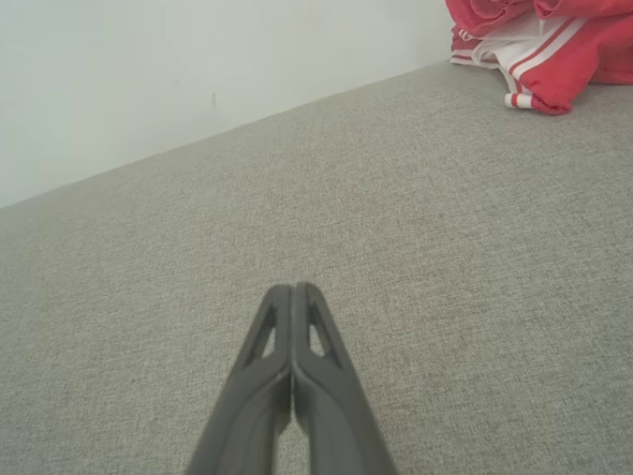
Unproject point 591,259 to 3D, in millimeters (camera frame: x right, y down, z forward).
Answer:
(116, 10, 193)

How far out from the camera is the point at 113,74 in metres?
0.613

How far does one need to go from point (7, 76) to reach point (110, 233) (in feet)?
1.407

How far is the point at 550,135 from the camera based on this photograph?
27.1 cm

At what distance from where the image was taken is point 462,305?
19.2 centimetres

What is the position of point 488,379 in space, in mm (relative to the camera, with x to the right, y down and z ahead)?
(64, 53, 165)

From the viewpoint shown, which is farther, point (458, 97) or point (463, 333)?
point (458, 97)

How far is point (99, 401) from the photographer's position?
0.670 ft

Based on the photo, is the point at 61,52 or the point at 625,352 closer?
the point at 625,352

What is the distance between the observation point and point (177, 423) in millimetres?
184

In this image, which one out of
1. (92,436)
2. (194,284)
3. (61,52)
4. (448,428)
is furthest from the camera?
(61,52)

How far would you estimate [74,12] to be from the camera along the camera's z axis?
0.575 meters

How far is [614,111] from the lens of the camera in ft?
0.906

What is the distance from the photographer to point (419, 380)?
0.564ft

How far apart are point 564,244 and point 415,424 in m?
0.107

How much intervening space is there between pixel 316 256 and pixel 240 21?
0.454 metres

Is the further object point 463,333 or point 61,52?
point 61,52

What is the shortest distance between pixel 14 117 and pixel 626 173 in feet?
2.320

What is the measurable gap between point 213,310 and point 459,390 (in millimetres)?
126

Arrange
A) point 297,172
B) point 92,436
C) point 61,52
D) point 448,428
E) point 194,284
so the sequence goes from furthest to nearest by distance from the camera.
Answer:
point 61,52 > point 297,172 > point 194,284 > point 92,436 > point 448,428

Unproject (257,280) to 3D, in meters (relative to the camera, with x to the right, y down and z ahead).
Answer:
(-0.031, 0.023, 0.238)

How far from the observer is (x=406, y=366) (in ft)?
0.582

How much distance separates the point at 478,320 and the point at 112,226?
0.269m
